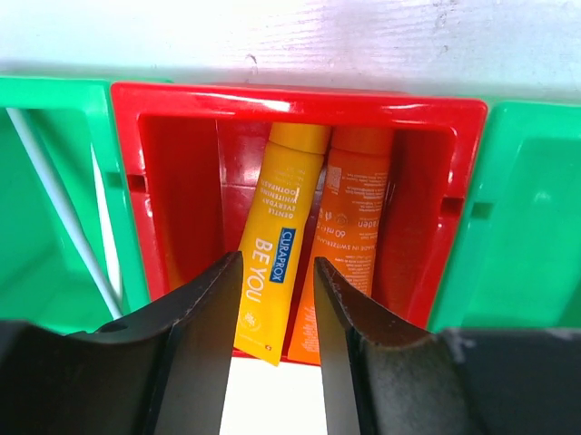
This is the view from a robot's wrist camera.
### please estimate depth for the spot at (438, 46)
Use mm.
Close to 166 mm.

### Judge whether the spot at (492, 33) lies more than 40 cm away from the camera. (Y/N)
N

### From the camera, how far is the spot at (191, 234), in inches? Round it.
Somewhere near 7 in.

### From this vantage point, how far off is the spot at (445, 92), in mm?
About 174 mm.

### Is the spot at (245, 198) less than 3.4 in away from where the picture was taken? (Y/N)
N

